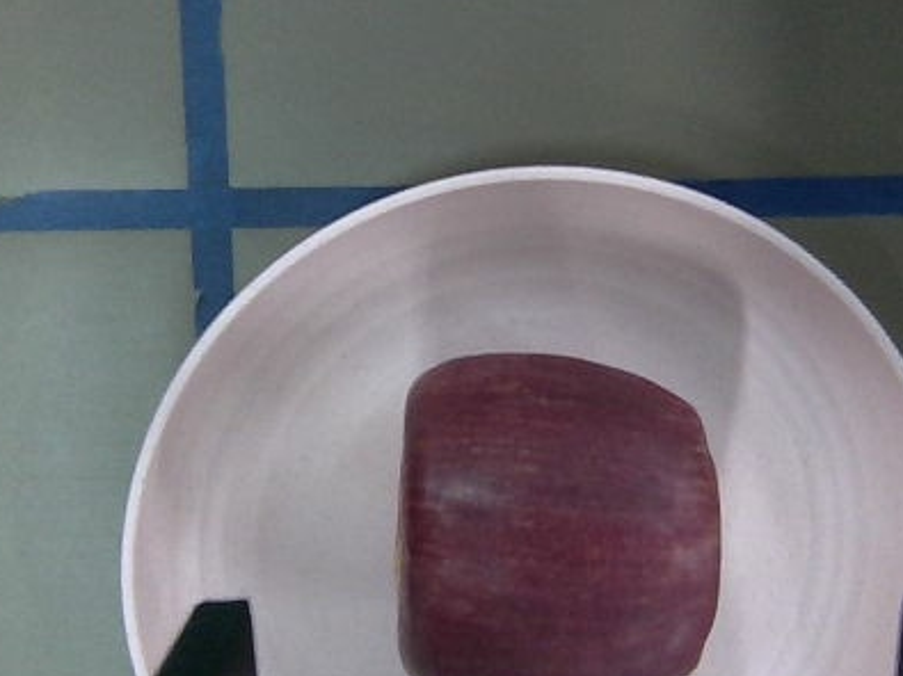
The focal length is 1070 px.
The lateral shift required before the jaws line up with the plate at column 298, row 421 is 6.2 centimetres to the left.
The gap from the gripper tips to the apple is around 3.8 centimetres.
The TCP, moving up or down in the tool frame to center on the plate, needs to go 0.5 centimetres up.
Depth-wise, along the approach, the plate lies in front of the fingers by 10.3 centimetres.
